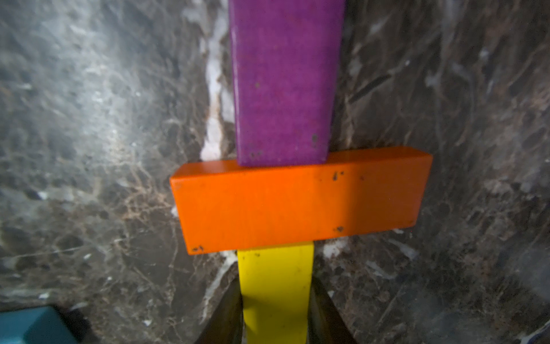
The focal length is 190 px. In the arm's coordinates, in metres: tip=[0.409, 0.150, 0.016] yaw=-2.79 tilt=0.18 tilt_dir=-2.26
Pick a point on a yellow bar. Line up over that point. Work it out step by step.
Yellow bar: at (275, 291)
Spot straight below the gripper: (273, 286)
Offset right in the picture ≈ 0.000 m
Offset up in the picture ≈ 0.011 m (as if seen from straight overhead; perspective puts the point's pixel below the landing spot)
Picture right, in the arm's axes = (cos(yaw), sin(yaw)) = (cos(-2.79), sin(-2.79)) = (-0.939, -0.344)
Picture up, in the arm's axes = (-sin(yaw), cos(yaw)) = (0.344, -0.939)
Move = offset right · picture right + offset up · picture up = 0.000 · (-0.939, -0.344) + 0.011 · (0.344, -0.939) = (0.004, -0.010) m
Goal = tip + move = (0.409, 0.150) + (0.004, -0.010) = (0.413, 0.140) m
Length of the move = √(0.004² + (-0.010)²) = 0.011 m
Lined up already (within 0.02 m)? 0.011 < 0.02, so yes
